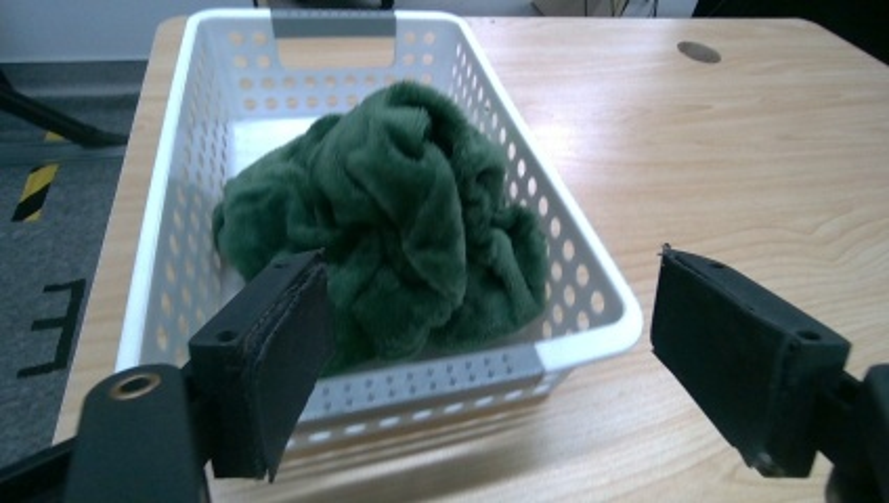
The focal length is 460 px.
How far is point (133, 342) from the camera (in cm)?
13.9
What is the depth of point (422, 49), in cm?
32.1
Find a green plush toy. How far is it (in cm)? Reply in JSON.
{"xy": [378, 191], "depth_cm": 17.3}
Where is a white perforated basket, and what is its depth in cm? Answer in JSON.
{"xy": [248, 101], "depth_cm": 31.6}
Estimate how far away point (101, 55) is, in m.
1.253
